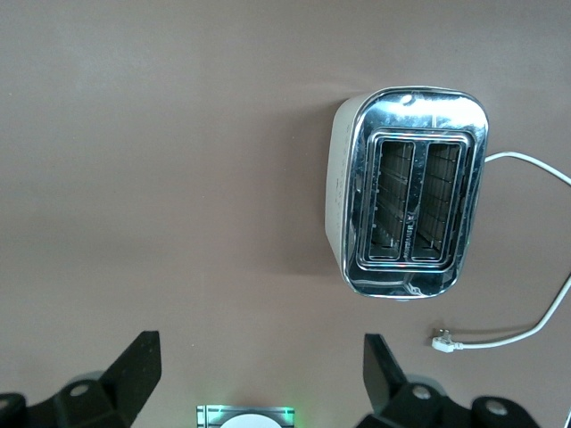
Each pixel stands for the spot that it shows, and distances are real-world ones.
distance between the spot at 534,212 and the spot at 419,37	14 in
the spot at 359,137 vs the spot at 111,172 closest	the spot at 359,137
nearer item, the spot at 381,162 vs the spot at 45,222	the spot at 381,162
the spot at 534,212 depth (from camera)	23 in
